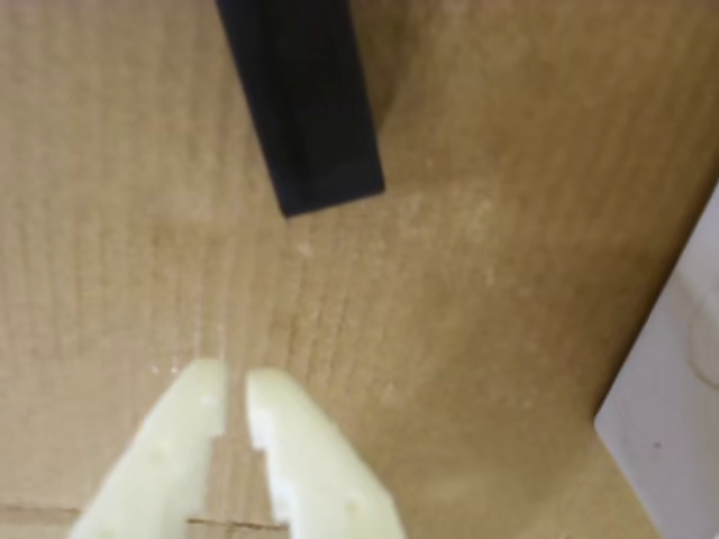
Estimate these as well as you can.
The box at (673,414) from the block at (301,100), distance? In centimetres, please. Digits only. 7.6
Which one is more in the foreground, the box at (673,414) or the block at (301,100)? block
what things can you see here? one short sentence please there's a black bar-shaped block, brown cardboard, a white object with a corner at the right, and two pale gripper fingers.
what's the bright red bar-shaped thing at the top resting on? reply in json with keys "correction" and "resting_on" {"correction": "the bar-shaped thing is black, not bright red", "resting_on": "brown cardboard"}
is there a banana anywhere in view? no, there isn't one
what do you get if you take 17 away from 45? 28
